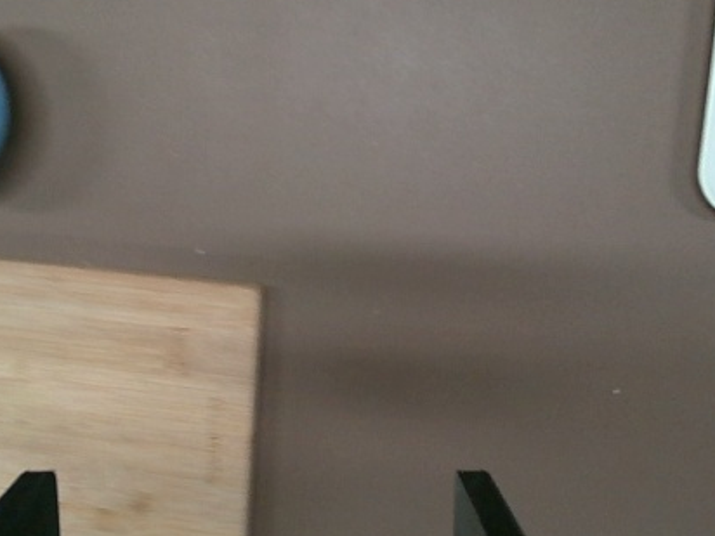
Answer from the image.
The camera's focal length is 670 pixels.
What's the additional depth of pixel <410, 174> compared with pixel <40, 484>?
A) 32.7cm
B) 20.2cm
C) 12.4cm
D) 53.1cm
A) 32.7cm
Say the depth of pixel <325, 54>.
A) 45.5cm
B) 67.2cm
C) 146.5cm
D) 99.2cm
A) 45.5cm
How far apart, point to point, are pixel <282, 302> and pixel <40, 484>?
A) 34.9cm
B) 50.1cm
A) 34.9cm
does the camera sit more than 40cm from pixel <370, 415>
A) No
B) Yes
B) Yes
Give an estimate of the distance between pixel <410, 174> and pixel <325, 54>.
A) 10.1cm
B) 3.1cm
C) 5.6cm
A) 10.1cm
Depth reading at pixel <282, 302>?
A) 25.4cm
B) 48.7cm
B) 48.7cm
What's the depth of pixel <455, 372> in this frame?
A) 48.9cm
B) 85.8cm
C) 27.8cm
D) 15.9cm
A) 48.9cm
